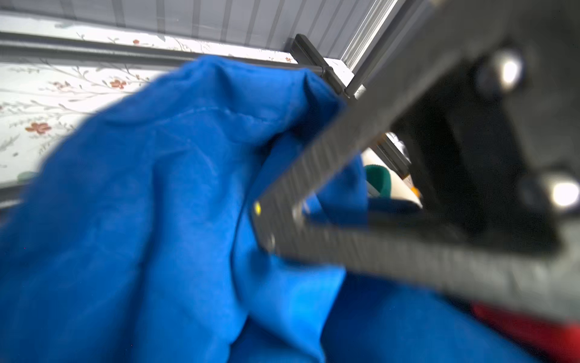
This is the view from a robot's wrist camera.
Depth-wise, of the spot at (85,21) and the spot at (261,34), the nearer is the spot at (85,21).
Between the spot at (261,344) and the spot at (353,66), the one lying at greater depth is the spot at (353,66).
From where the picture was taken, the spot at (356,63) is about 66 cm away.
In camera coordinates, the spot at (277,40) has a depth of 49 cm.
